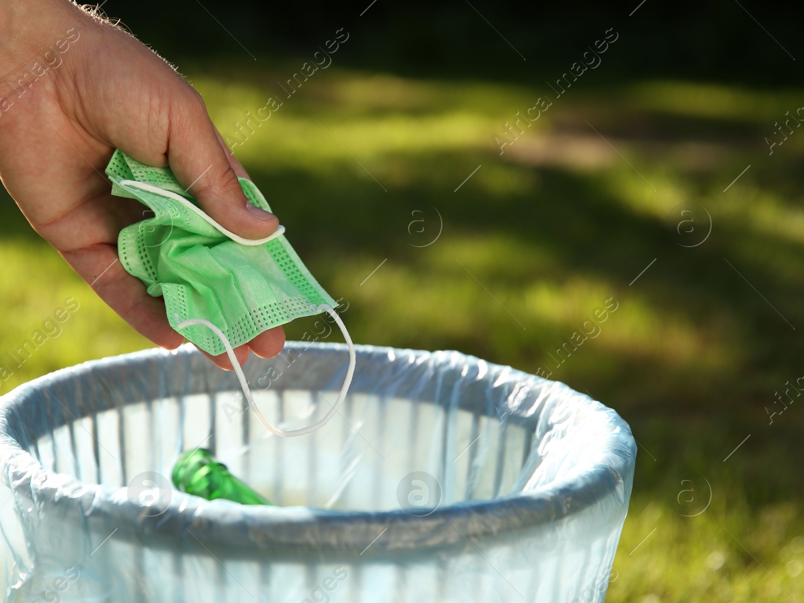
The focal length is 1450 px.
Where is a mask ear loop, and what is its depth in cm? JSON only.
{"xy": [250, 393], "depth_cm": 75.4}
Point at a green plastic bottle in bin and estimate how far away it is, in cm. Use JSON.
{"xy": [211, 479], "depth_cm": 77.8}
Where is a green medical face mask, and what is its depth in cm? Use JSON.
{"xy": [215, 271], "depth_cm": 72.8}
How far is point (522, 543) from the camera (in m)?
0.60
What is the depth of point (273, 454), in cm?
85.3
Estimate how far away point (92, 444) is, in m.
0.78
